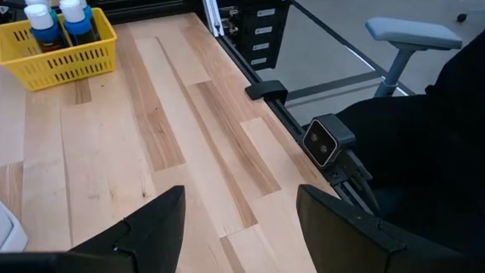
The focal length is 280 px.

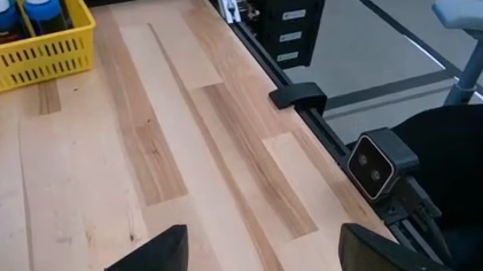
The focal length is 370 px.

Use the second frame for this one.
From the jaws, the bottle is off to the left as seen in the photo.
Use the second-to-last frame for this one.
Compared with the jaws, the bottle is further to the left in the image.
